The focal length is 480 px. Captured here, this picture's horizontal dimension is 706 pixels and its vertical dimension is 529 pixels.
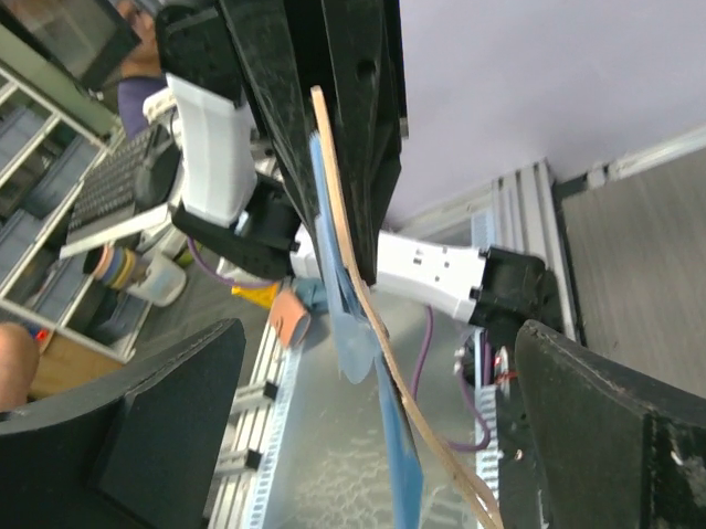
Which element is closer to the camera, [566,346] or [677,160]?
[566,346]

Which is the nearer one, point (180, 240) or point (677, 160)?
point (677, 160)

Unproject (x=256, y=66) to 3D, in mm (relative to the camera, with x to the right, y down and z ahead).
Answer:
(-34, -72, 176)

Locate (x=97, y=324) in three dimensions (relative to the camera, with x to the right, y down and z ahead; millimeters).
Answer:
(-1816, 429, 3525)

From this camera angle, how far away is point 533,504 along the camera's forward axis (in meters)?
0.454

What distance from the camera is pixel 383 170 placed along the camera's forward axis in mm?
211

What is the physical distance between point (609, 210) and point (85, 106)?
4243mm

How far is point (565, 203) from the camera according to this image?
647mm

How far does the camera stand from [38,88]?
369.6 centimetres

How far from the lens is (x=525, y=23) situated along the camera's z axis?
0.570 metres

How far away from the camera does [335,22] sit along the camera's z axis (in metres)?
0.170

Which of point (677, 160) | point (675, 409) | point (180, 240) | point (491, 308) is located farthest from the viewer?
point (180, 240)

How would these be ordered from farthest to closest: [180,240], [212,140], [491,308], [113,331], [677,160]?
[180,240], [113,331], [677,160], [491,308], [212,140]

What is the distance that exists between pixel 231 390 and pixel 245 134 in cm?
27.4

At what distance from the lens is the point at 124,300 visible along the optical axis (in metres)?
3.656

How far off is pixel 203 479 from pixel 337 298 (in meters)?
0.067

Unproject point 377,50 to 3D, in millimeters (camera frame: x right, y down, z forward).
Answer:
(9, -78, 174)

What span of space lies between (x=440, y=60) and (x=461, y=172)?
0.654ft

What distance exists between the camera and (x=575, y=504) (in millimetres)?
97

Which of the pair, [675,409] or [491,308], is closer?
[675,409]

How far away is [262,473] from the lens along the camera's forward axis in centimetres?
73.4

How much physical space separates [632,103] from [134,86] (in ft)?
4.082

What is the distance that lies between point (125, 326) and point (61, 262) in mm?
613
